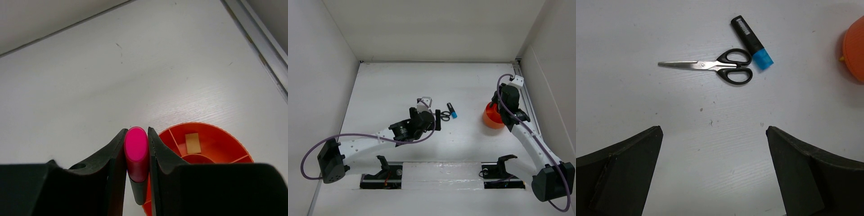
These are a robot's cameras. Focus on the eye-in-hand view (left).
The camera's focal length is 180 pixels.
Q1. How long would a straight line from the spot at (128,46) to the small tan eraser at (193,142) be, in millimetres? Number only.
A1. 273

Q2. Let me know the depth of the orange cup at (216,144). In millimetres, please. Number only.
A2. 289

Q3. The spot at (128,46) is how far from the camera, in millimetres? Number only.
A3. 423

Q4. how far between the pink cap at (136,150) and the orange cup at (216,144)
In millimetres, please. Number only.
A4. 227

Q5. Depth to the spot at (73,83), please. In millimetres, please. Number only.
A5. 423

